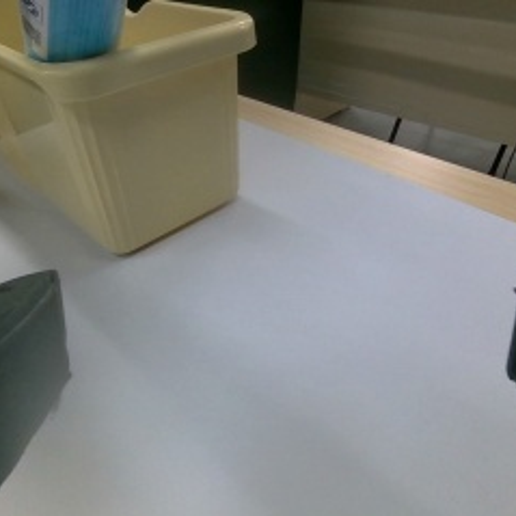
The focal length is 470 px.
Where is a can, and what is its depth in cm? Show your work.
Location: (72, 26)
Edges: (24, 31), (119, 31)
Size in the image = 119 − 24 = 95 px
Physical size ≈ 5.4 cm
Depth = focal length × physical size / size in the image = 470 × 5.4 / 95 = 26.7 cm
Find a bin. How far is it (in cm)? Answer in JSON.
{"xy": [124, 130], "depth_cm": 31.5}
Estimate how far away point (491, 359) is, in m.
0.279
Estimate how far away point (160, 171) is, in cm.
35.3
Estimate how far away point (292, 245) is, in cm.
37.7
